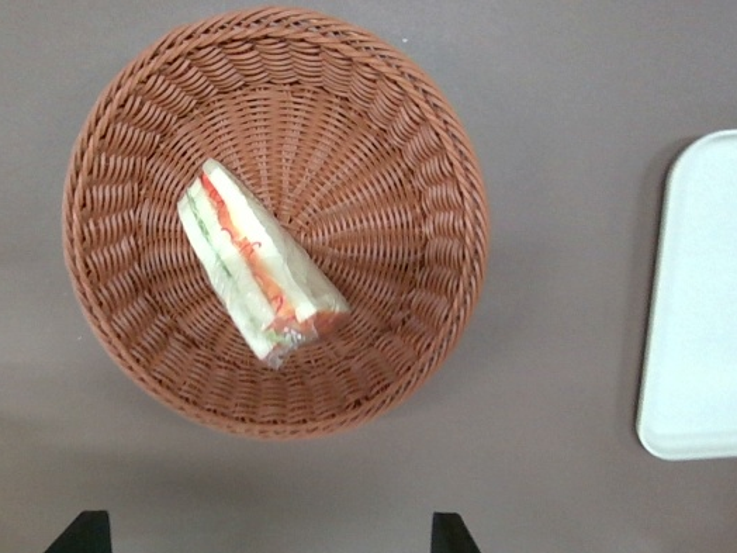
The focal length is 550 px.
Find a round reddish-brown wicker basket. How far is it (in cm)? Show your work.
Location: (327, 120)
Endpoints: (123, 70), (427, 375)
Size in pixels = √((427 − 123)² + (375 − 70)²) = 431 px
Actual size ≈ 28.6 cm
Distance from the camera = focal length × actual size / size in pixels = 550 × 28.6 / 431 = 36.5 cm
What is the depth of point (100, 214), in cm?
38.7
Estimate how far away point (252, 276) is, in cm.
33.2
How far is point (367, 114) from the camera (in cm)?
38.5
